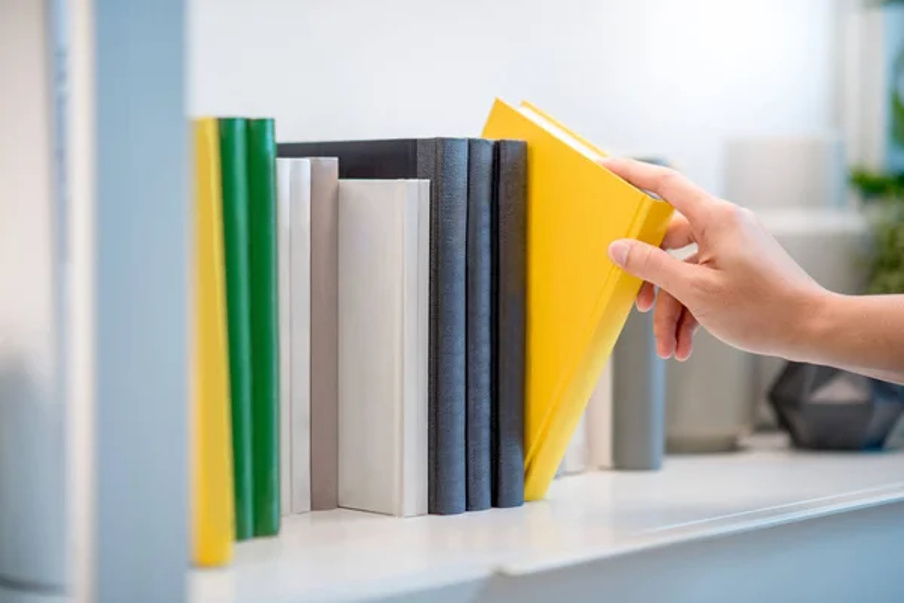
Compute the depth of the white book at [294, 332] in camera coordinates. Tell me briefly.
The depth is 1163 millimeters.
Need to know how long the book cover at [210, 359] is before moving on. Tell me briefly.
I'd put the book cover at [210, 359] at 227 millimeters.
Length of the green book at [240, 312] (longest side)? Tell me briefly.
226 millimeters or so.
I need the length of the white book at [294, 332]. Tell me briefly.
Looks like 202 millimeters.
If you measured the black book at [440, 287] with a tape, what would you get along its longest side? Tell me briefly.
My estimate is 218 millimeters.
